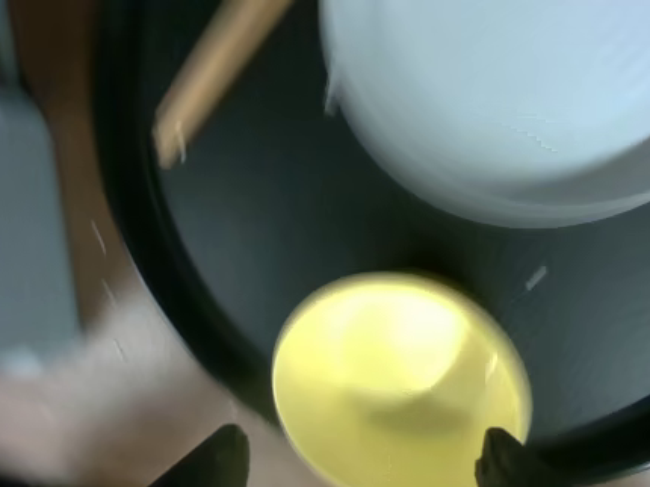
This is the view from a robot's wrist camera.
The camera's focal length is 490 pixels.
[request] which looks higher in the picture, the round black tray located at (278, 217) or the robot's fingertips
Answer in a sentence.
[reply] In the picture, the round black tray located at (278, 217) appears higher than the robot's fingertips.
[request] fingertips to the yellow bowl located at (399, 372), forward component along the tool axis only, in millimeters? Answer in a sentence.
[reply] The axial distance from the jaws to the yellow bowl located at (399, 372) is 151 mm.
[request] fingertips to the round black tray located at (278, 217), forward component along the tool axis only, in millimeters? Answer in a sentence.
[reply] The axial distance from the jaws to the round black tray located at (278, 217) is 186 mm.
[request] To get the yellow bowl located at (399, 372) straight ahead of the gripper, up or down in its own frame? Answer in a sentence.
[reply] In the gripper's own frame, pointing straight at the yellow bowl located at (399, 372) requires the gripper to move down.
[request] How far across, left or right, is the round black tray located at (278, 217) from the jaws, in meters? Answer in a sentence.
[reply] The side offset from the fingertips to the round black tray located at (278, 217) works out to 0.046 m left.
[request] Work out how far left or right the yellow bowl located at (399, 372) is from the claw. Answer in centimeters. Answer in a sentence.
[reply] To be in line with the yellow bowl located at (399, 372), the fingertips should slide 2.1 cm right.
